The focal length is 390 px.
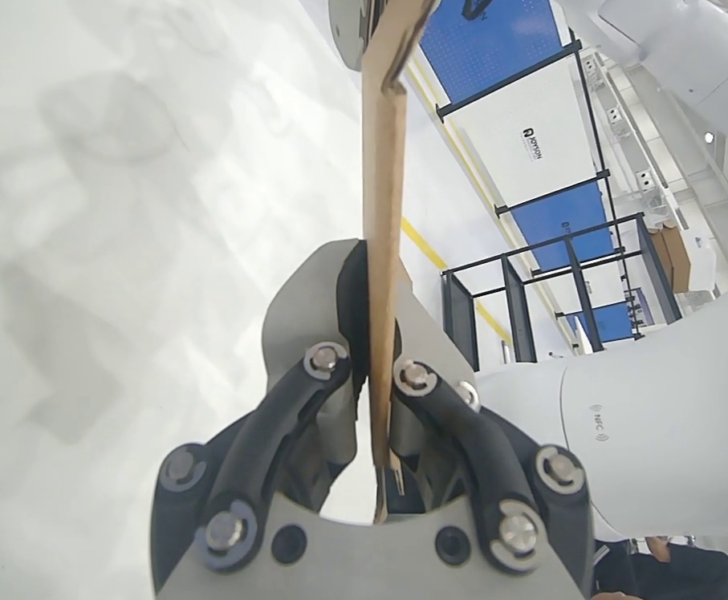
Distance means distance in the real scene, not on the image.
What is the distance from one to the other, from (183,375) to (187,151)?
0.539ft

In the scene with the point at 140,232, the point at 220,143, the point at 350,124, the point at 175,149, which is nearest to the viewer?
the point at 140,232

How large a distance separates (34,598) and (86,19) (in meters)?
0.321

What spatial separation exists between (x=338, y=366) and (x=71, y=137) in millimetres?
231

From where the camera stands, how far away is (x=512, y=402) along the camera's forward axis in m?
0.489

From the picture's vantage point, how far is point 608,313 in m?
3.870

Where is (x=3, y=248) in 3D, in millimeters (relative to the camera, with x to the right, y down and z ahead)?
(-171, -24, 176)

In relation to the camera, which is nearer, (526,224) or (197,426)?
(197,426)

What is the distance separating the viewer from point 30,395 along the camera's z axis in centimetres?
17.4

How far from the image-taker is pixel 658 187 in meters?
4.199

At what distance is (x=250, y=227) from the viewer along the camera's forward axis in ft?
1.065

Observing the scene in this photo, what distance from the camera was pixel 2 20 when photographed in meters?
0.187

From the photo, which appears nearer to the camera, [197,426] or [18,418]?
[18,418]

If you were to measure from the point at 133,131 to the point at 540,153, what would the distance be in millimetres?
3791

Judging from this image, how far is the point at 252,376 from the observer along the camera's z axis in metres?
0.291

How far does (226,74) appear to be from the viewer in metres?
0.336

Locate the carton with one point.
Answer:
(384, 229)

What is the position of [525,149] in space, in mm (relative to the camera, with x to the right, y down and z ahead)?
(1476, -1373, 3360)
